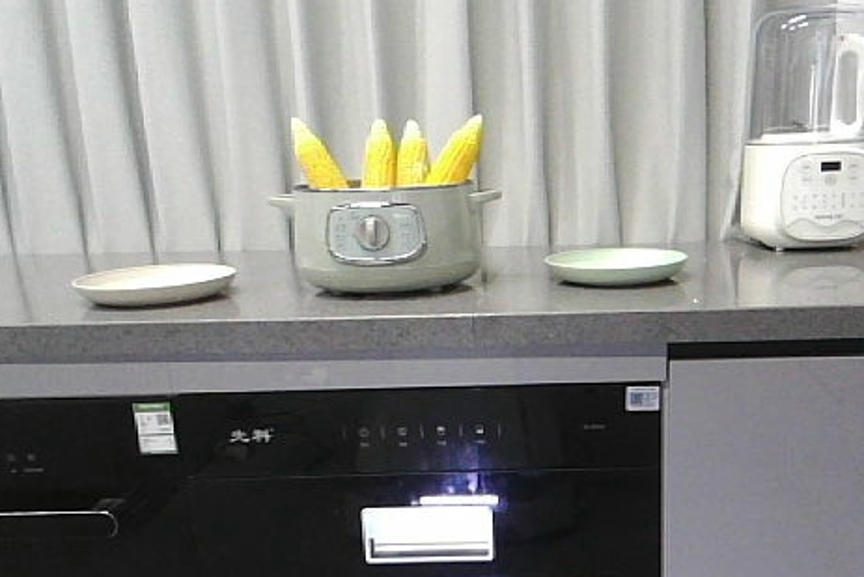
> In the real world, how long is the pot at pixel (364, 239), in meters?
0.251 m
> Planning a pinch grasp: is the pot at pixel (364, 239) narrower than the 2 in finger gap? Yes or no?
No
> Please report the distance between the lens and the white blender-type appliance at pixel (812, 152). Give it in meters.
1.419 m
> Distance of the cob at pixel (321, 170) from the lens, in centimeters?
138.9 cm
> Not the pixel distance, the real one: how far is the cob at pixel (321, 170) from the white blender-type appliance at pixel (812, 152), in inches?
29.2 in
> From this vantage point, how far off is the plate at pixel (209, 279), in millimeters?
1234 mm
